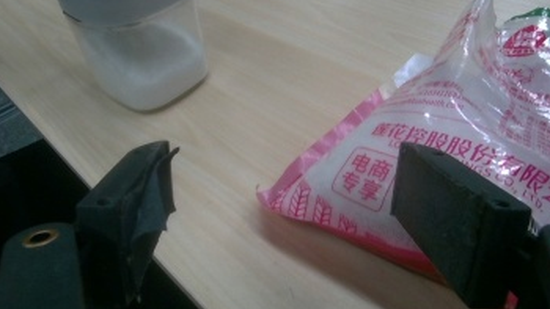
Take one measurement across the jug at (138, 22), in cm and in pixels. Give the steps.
True span ≈ 7.8 cm
Edge pixels: (73, 33), (196, 13)
Span in pixels = √((196 - 73)² + (33 - 13)²) = 125 px
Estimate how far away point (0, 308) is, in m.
0.049
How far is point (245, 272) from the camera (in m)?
0.161
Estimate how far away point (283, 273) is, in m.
0.159
